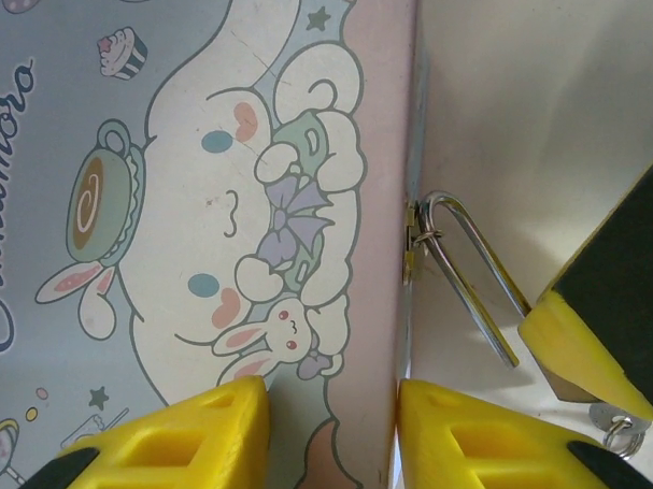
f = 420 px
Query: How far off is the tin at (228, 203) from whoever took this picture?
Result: ~9.6 centimeters
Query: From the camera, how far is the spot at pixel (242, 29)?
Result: ~9.6 centimeters
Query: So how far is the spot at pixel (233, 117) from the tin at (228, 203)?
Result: ~2.0 centimeters
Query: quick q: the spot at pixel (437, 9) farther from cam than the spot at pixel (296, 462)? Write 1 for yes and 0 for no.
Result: 1
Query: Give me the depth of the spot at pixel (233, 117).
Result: ~9.7 centimeters
